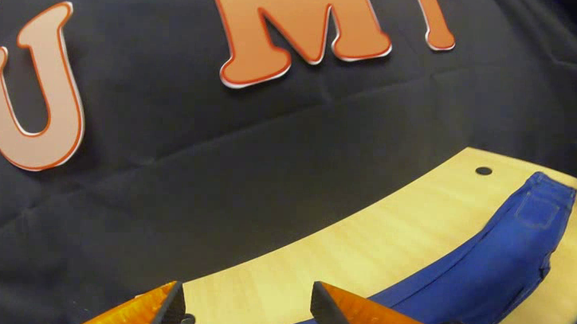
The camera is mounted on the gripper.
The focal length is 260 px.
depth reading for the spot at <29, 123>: 282 mm
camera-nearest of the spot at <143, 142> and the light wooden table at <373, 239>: The spot at <143, 142>
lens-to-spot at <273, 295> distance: 469 mm
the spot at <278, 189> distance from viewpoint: 544 mm
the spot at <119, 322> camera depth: 74 mm
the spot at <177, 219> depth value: 482 mm
